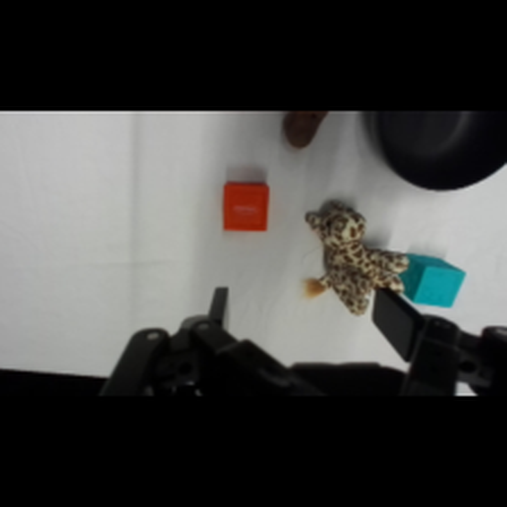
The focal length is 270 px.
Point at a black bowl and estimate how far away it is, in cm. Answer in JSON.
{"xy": [433, 150], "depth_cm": 36.2}
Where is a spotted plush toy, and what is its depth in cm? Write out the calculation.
Location: (354, 270)
Endpoints: (357, 216), (357, 313)
Apparent size = 313 − 216 = 97 px
True size ≈ 12.5 cm
Distance from the camera = focal length × true size / apparent size = 270 × 12.5 / 97 = 34.8 cm
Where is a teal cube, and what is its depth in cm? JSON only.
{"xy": [428, 281], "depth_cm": 36.6}
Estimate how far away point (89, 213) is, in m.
0.390
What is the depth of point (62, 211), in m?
0.389
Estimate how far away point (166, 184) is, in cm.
37.6
